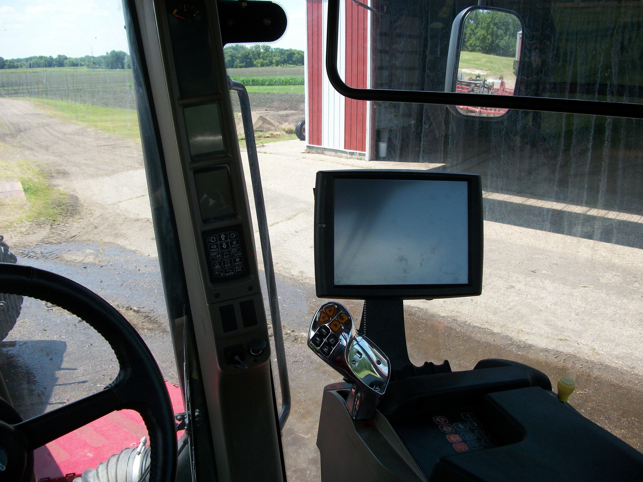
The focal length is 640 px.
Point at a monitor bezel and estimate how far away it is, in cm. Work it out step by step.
Location: (393, 290)
Edge pixels: (314, 237), (481, 242)
Apparent size = √((481 − 314)² + (242 − 237)²) = 167 px
Real size ≈ 26.7 cm
Depth = focal length × real size / apparent size = 640 × 26.7 / 167 = 102.3 cm
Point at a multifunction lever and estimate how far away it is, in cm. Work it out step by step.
Location: (350, 357)
Edge pixels: (321, 306), (376, 405)
Apparent size = √((376 − 321)² + (405 − 306)²) = 113 px
Real size ≈ 16.6 cm
Depth = focal length × real size / apparent size = 640 × 16.6 / 113 = 94.0 cm
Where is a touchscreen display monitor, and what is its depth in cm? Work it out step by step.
Location: (400, 231)
Edge pixels: (333, 229), (467, 234)
Apparent size = √((467 − 333)² + (234 − 229)²) = 134 px
Real size ≈ 21.4 cm
Depth = focal length × real size / apparent size = 640 × 21.4 / 134 = 102.2 cm
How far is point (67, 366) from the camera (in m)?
1.02
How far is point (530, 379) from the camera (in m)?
1.03
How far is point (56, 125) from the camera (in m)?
0.97
